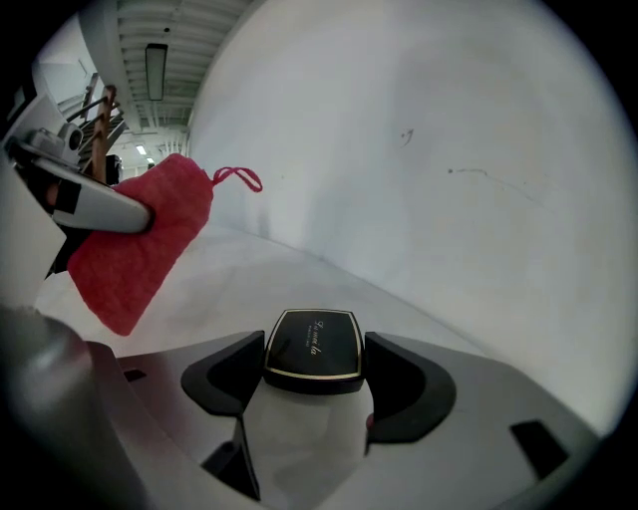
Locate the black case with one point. x=313, y=346
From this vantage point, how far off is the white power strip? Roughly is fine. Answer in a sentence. I don't see the white power strip anywhere in the frame.
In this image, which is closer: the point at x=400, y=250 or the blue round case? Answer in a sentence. This photo doesn't show any blue round case.
